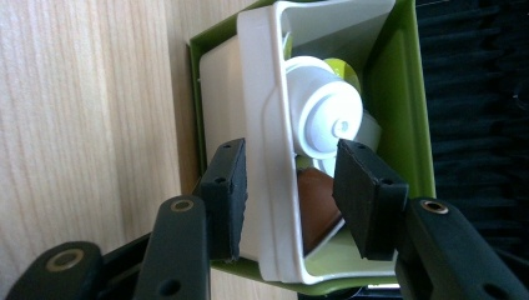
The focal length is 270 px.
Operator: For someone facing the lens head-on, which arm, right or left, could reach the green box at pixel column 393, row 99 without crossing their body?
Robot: left
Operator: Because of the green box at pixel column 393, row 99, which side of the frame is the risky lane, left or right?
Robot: right
